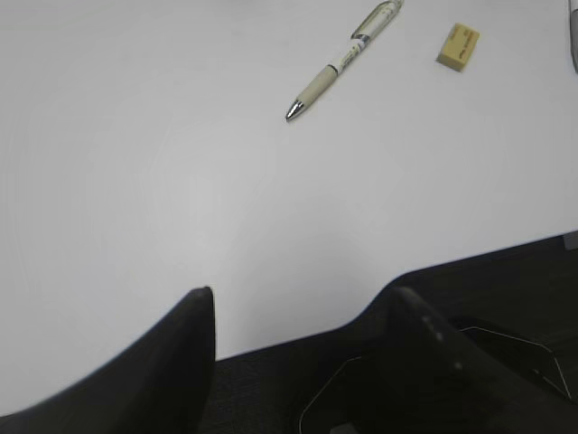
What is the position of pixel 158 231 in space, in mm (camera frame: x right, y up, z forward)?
(-91, -22, 310)

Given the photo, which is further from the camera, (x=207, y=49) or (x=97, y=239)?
(x=207, y=49)

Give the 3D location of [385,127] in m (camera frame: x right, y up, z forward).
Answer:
(0.073, 0.055, 0.337)

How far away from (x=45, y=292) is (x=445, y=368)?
0.948ft

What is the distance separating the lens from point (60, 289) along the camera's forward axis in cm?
29.7

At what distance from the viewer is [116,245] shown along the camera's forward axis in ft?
1.004

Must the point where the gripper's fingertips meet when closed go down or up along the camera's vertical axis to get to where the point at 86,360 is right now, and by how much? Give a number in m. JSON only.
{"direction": "down", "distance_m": 0.070}

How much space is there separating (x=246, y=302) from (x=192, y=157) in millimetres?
111

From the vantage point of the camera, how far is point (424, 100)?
344 mm

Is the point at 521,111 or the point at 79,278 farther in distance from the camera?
the point at 521,111

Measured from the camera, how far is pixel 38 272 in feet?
0.982

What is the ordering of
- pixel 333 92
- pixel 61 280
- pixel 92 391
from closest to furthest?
pixel 92 391 → pixel 61 280 → pixel 333 92

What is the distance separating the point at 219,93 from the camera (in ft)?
1.115

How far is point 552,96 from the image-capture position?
349 mm

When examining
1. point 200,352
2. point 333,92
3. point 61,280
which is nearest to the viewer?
point 200,352

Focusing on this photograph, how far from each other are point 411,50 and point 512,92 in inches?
3.34

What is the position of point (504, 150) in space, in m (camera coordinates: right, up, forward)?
(0.161, 0.037, 0.335)

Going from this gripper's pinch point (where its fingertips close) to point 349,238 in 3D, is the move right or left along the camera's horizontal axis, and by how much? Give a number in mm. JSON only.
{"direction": "right", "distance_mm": 41}

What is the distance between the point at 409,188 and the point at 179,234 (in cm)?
16.8

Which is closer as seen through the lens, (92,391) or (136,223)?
(92,391)

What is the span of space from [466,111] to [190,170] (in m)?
0.214

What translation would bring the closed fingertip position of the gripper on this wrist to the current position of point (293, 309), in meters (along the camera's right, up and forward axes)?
(0.000, -0.042, 0.178)

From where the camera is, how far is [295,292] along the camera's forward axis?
30.2 centimetres

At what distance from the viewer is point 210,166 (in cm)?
32.4

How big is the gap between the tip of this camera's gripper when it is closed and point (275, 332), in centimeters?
18.3

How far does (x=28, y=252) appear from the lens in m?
0.303

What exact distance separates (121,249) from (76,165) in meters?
0.071
